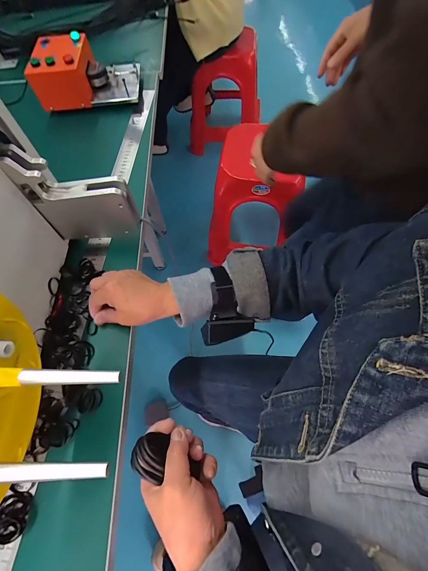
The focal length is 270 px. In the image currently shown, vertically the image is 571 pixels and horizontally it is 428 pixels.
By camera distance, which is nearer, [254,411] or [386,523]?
[386,523]

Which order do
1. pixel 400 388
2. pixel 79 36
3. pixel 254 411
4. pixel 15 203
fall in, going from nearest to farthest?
1. pixel 400 388
2. pixel 15 203
3. pixel 254 411
4. pixel 79 36

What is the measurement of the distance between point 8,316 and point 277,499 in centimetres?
31.6

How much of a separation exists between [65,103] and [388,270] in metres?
0.721

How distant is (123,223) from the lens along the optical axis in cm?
39.6

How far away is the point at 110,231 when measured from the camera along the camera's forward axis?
41.1 cm

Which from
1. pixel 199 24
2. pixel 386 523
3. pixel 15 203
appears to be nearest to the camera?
pixel 386 523

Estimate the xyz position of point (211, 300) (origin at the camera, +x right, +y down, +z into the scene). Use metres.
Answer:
(-0.004, 0.019, 0.356)

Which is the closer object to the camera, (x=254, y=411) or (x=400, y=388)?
(x=400, y=388)

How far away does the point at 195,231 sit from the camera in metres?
1.417

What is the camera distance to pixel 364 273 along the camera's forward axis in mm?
236

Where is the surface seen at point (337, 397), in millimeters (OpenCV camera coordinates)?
(94, 85, 207)

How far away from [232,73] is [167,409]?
5.075ft

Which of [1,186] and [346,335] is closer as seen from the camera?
[346,335]

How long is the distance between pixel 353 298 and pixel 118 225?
32.3cm

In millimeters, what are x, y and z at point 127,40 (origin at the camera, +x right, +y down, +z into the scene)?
(-253, -712, 798)

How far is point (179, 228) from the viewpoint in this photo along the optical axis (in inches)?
54.84

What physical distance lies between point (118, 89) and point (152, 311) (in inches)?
24.08

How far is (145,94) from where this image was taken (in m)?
0.665

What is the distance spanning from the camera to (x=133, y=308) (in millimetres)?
342

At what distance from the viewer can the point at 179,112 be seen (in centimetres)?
159.1

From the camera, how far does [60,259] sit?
0.415 meters

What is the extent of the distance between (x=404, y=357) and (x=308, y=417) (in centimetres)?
9.7
